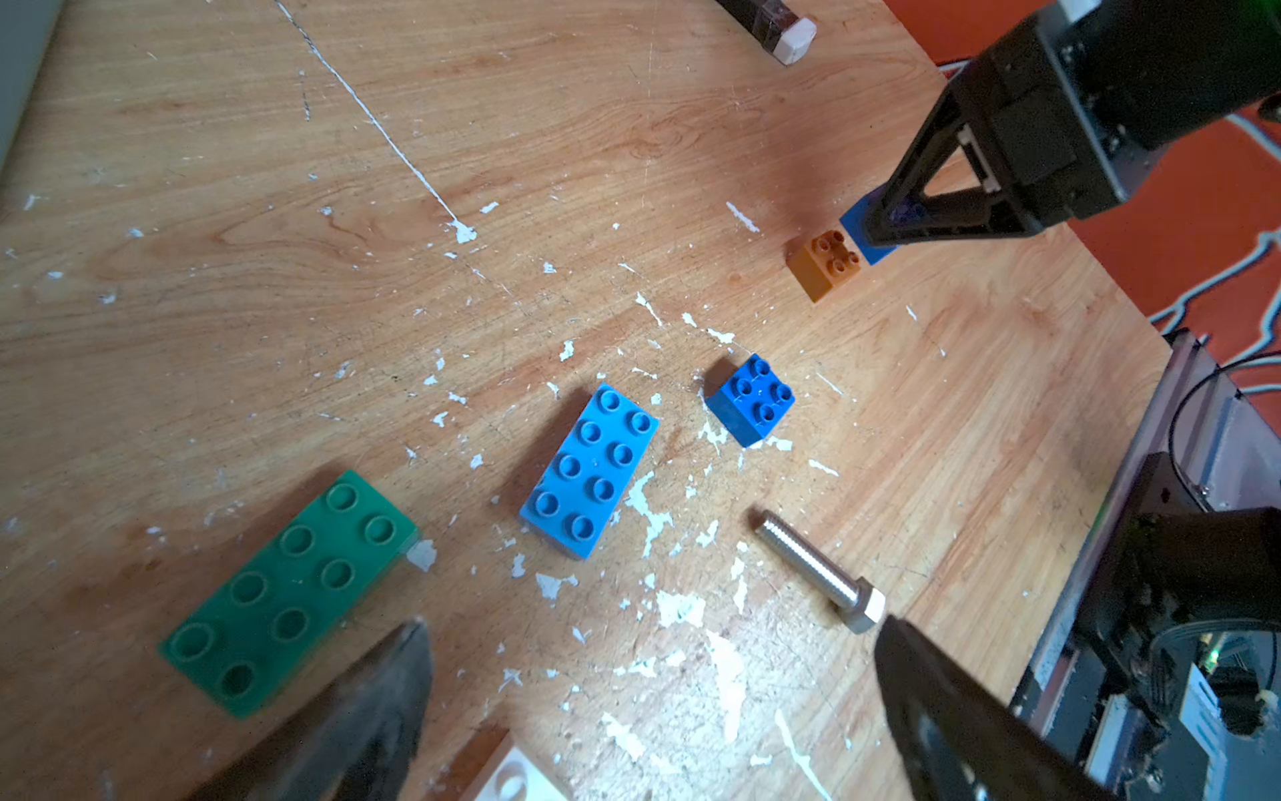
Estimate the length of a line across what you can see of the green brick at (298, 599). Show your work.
Actual size ≈ 3.3 cm
Opposite edges: (253, 557), (332, 630)
Apparent size = sqrt((332 - 253)^2 + (630 - 557)^2) = 108 px
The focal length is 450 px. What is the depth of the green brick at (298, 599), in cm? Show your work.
Depth = focal length * actual size / apparent size = 450 * 3.3 / 108 = 13.8 cm
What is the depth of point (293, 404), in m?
0.174
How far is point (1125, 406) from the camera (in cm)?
37.6
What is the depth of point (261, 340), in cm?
17.8
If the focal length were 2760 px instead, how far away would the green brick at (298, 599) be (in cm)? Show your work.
Depth = focal length * actual size / apparent size = 2760 * 3.3 / 108 = 84.3 cm
